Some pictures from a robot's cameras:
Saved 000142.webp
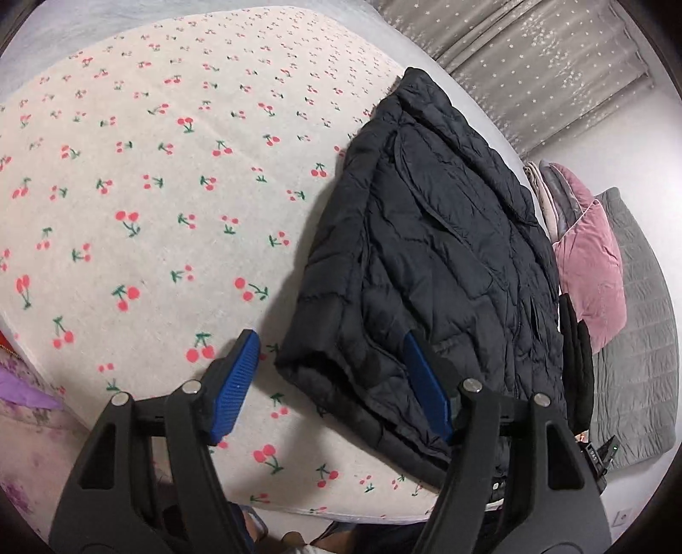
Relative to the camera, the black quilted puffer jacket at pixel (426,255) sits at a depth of 18.7 cm.
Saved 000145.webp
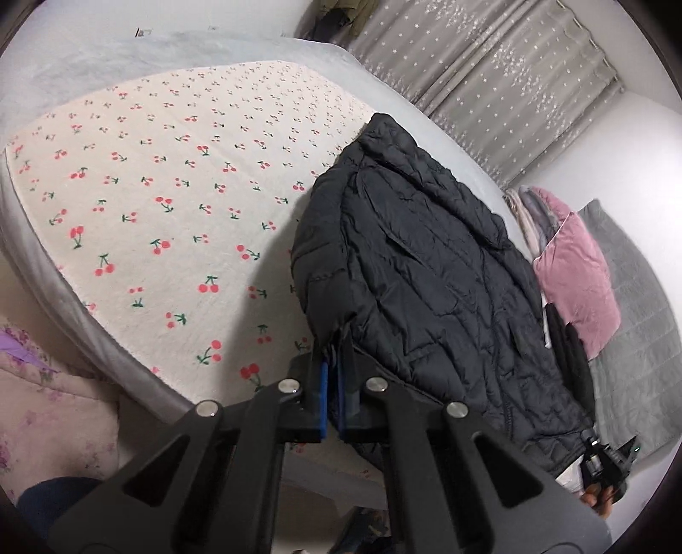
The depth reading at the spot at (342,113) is 47.0 cm.
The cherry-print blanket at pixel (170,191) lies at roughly 16.7 cm from the camera.
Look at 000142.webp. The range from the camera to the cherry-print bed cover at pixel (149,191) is 11.1 cm.
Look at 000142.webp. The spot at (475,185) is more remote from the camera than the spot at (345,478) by 20.8 cm.
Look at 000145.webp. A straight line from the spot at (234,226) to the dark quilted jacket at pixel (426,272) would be 18.6 cm long.
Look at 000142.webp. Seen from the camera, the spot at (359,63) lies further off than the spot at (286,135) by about 16.4 cm.
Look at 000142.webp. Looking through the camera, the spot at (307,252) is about 15.4 cm away.
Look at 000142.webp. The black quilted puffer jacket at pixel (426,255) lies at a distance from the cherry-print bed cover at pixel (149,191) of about 18.8 cm.
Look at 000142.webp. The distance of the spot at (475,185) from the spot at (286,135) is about 28.0 cm.
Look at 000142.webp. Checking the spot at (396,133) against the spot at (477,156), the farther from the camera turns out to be the spot at (477,156).
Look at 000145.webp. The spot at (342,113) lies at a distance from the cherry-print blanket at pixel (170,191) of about 42.5 cm.
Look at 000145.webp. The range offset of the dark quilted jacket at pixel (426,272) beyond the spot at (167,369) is 14.4 cm.
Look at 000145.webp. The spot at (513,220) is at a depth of 108.8 cm.
